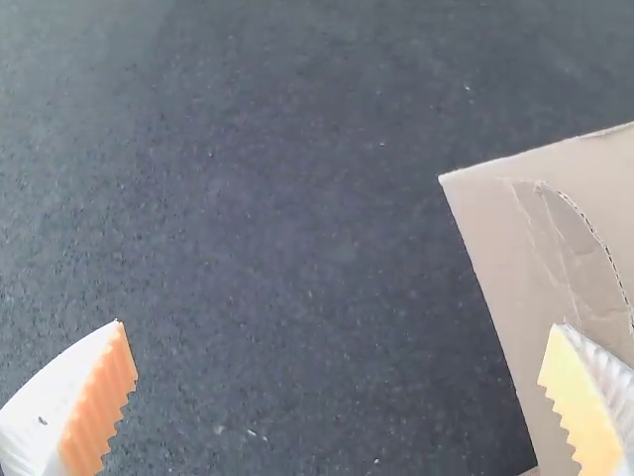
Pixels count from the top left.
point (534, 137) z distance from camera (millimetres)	324
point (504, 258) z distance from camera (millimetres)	191
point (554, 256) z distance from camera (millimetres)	189
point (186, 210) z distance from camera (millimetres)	302
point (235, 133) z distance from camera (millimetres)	323
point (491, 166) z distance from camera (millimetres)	195
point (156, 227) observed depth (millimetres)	298
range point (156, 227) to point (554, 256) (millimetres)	215
